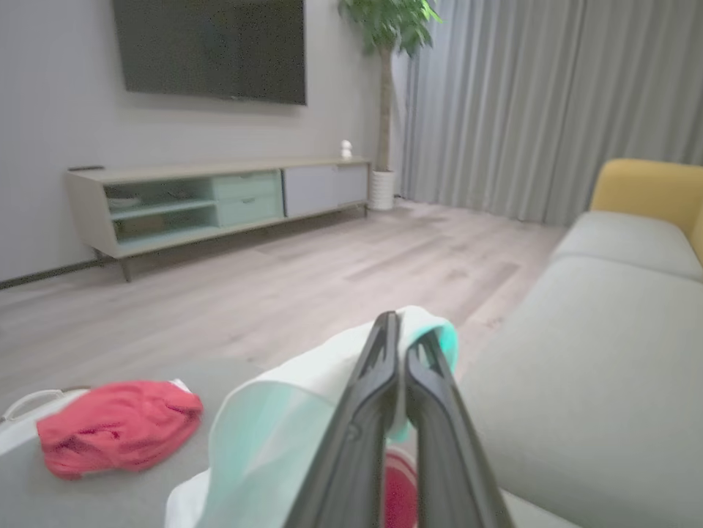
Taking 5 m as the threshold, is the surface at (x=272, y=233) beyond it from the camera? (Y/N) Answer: N
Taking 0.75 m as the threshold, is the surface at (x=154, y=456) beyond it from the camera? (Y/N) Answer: N
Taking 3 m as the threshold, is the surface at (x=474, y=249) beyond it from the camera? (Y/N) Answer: N
